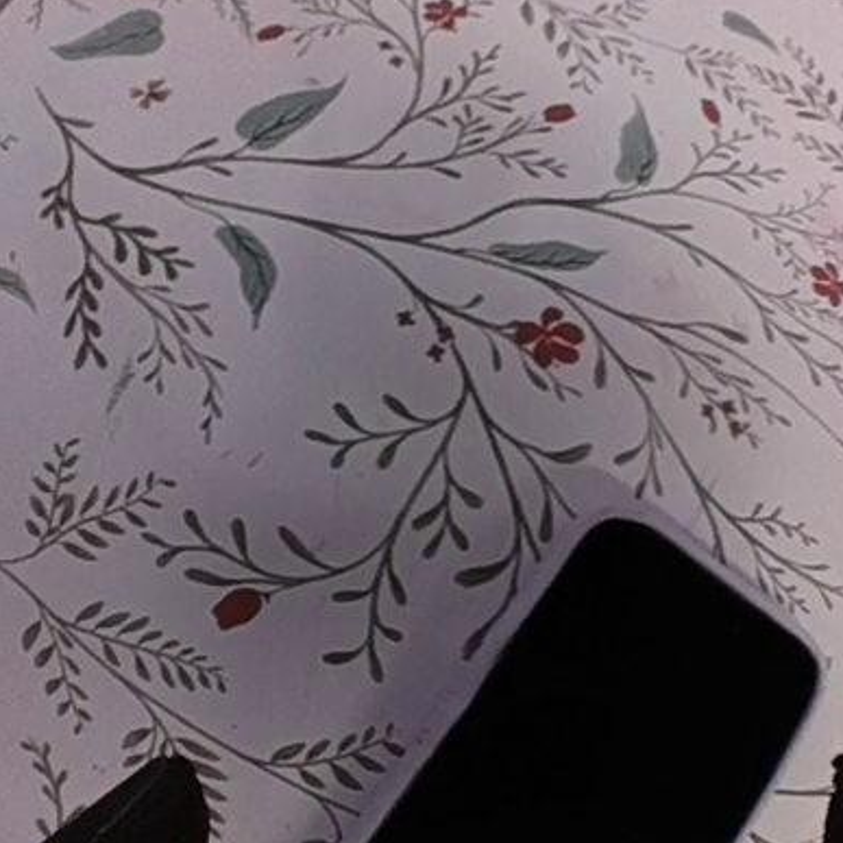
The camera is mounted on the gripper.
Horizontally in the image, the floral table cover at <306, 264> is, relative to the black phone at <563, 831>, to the left.
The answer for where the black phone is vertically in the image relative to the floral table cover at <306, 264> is down.
